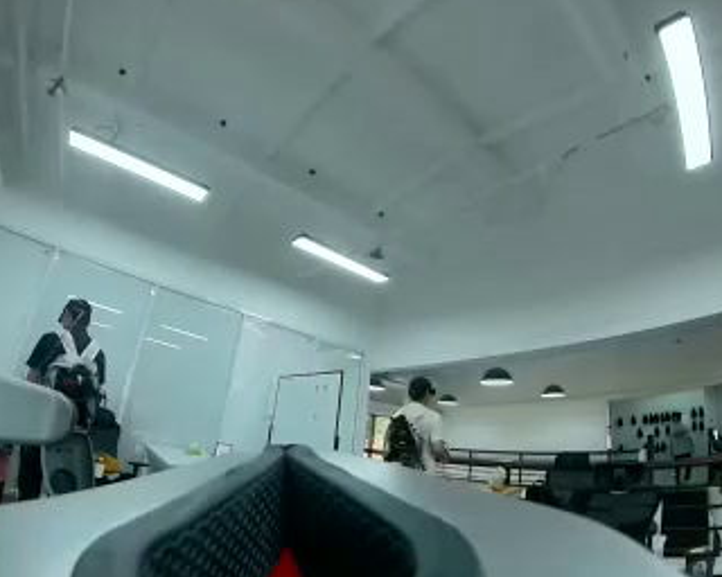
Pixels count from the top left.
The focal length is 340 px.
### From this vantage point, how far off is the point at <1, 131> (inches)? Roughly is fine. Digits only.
88

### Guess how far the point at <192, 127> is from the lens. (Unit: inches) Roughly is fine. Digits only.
118

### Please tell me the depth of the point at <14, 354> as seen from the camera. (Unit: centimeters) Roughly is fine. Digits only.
222

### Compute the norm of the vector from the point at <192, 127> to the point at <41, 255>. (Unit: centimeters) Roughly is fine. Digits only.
214

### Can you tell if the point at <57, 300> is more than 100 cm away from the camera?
yes

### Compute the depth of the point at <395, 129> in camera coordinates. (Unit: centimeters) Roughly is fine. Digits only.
321

